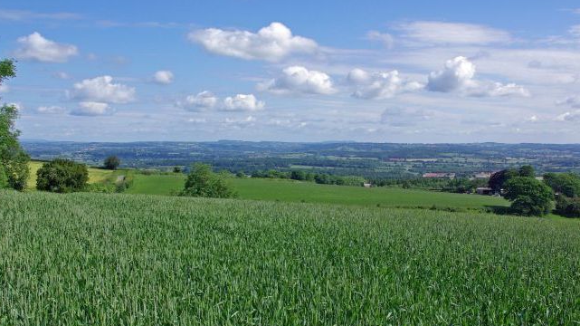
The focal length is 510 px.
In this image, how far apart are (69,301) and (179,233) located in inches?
357

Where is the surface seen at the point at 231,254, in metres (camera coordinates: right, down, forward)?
(-1.50, 2.34, 12.97)

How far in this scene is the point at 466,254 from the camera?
15.7 metres

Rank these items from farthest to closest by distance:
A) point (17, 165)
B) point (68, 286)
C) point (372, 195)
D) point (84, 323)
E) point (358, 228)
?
point (372, 195), point (17, 165), point (358, 228), point (68, 286), point (84, 323)

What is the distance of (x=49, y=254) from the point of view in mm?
11602

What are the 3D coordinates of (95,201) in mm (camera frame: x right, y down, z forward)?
(-11072, 2191, 28719)

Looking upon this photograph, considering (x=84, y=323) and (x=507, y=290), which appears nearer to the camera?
(x=84, y=323)

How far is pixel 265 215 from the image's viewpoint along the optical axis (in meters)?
24.3

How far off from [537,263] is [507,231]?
1046 centimetres

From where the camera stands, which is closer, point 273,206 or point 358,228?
point 358,228

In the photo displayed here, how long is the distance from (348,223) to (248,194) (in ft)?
164

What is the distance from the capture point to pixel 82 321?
7.20 metres

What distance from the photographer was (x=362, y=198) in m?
73.8

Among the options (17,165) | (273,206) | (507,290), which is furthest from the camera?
(17,165)

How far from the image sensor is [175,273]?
416 inches

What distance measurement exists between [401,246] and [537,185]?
57201mm

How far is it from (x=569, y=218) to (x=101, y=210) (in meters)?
60.3

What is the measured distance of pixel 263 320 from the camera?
7531 mm

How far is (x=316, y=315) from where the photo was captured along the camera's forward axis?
25.2 ft

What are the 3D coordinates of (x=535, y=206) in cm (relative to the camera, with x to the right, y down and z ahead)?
(3090, 542, 6538)

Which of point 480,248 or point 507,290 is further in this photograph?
point 480,248

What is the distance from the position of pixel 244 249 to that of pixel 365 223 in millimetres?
10693

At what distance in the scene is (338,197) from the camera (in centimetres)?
7395
